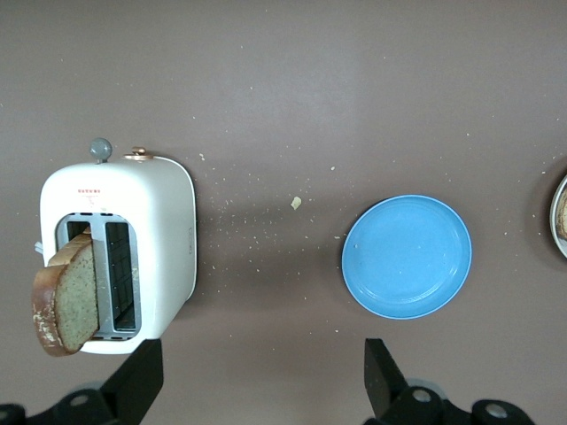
Question: Let me know if the blue plate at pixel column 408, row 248 or the slice at pixel column 64, row 294 is nearer to the fingertips.
A: the blue plate
B: the slice
Answer: B

Question: Compute the x-y correction (gripper frame, no approach) needed to point the gripper at the toaster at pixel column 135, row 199.
A: 5.9 inches left, then 2.4 inches up
B: 5.9 inches right, then 2.4 inches up
C: 5.9 inches right, then 2.4 inches down
D: 5.9 inches left, then 2.4 inches down
Answer: A

Question: Report the distance the toaster lies ahead of the fingertips along the gripper's heading.
A: 8.0 inches
B: 15.1 inches
C: 4.3 inches
Answer: A

